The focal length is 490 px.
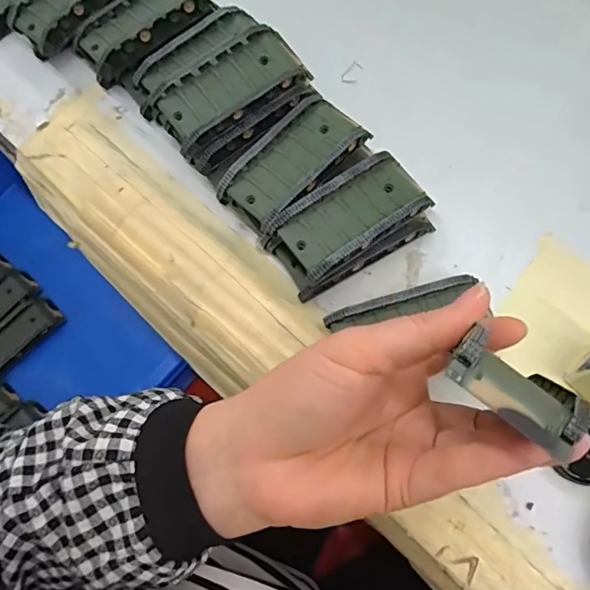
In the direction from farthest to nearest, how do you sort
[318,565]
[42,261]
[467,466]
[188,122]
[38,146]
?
1. [42,261]
2. [318,565]
3. [38,146]
4. [188,122]
5. [467,466]

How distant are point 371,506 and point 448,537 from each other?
0.304 ft

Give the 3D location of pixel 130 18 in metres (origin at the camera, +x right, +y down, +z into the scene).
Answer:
(-0.115, -0.194, 0.351)

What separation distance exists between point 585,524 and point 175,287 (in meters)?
0.266

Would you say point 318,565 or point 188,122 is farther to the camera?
point 318,565

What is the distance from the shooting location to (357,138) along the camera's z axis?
0.303 meters

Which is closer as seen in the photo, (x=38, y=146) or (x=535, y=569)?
(x=535, y=569)

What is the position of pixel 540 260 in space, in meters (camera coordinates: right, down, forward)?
(0.154, -0.021, 0.302)

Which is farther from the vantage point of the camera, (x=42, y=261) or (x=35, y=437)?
(x=42, y=261)

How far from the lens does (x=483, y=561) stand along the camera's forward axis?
0.249 meters

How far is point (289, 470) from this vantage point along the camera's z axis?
7.38 inches

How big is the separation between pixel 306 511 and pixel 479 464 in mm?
67

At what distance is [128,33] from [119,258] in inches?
6.19

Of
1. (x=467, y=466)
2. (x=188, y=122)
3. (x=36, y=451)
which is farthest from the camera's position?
(x=188, y=122)

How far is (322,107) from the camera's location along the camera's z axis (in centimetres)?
31.4

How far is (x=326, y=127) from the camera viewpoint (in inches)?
12.14

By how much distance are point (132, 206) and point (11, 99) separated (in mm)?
146

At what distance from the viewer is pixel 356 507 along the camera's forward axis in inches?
7.49

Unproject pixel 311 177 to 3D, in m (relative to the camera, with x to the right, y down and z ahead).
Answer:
(0.010, -0.069, 0.291)

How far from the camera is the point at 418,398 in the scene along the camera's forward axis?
0.722ft

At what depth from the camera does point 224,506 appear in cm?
19.6

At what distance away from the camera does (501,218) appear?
0.317 meters

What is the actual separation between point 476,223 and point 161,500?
0.246m
